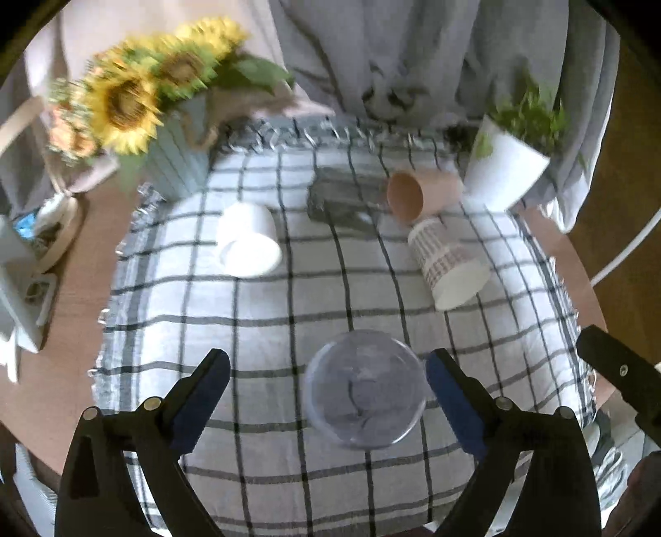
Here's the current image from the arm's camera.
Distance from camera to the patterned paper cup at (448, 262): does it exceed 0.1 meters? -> yes
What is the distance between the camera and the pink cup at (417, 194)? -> about 0.304 meters
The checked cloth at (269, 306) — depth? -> about 0.261 meters
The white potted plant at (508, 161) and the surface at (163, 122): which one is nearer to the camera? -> the surface at (163, 122)
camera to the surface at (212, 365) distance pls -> about 0.092 meters
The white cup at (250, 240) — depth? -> about 0.235 meters
